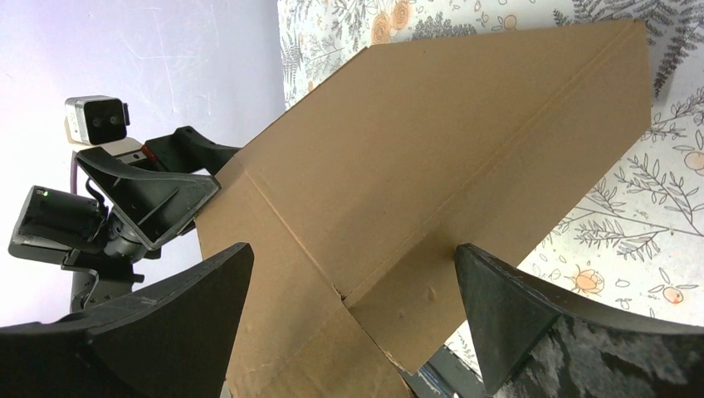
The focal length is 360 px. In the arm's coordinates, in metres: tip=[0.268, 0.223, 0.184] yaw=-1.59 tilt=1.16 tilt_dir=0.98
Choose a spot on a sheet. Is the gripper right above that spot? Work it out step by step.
Sheet: at (619, 253)
Going straight down, the gripper lands at: (361, 245)
Error right in the picture ~ 0.018 m
Error up in the picture ~ -0.040 m
Picture right, in the arm's axes = (cos(yaw), sin(yaw)) = (cos(-1.59), sin(-1.59)) = (-0.019, -1.000)
Picture up, in the arm's axes = (-sin(yaw), cos(yaw)) = (1.000, -0.019)
Move = error right * picture right + error up * picture up = 0.018 * (-0.019, -1.000) + (-0.040) * (1.000, -0.019) = (-0.040, -0.017) m
Target = tip + move = (0.268, 0.223) + (-0.040, -0.017) = (0.228, 0.206) m
Length of the move = sqrt((-0.040)**2 + (-0.017)**2) = 0.043 m
Lined up (within 0.02 m)? 0.043 >= 0.02, so no
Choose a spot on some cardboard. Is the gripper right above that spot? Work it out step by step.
Cardboard: at (451, 143)
Going straight down, the gripper lands at: (361, 245)
Error right in the picture ~ -0.012 m, ignoring height (the point only appears right of the landing spot because of the viewpoint)
Error up in the picture ~ 0.036 m
Picture right, in the arm's axes = (cos(yaw), sin(yaw)) = (cos(-1.59), sin(-1.59)) = (-0.019, -1.000)
Picture up, in the arm's axes = (-sin(yaw), cos(yaw)) = (1.000, -0.019)
Move = error right * picture right + error up * picture up = -0.012 * (-0.019, -1.000) + 0.036 * (1.000, -0.019) = (0.036, 0.011) m
Target = tip + move = (0.268, 0.223) + (0.036, 0.011) = (0.304, 0.234) m
Length of the move = sqrt(0.036**2 + 0.011**2) = 0.038 m
Lined up (within 0.02 m)? 0.038 >= 0.02, so no
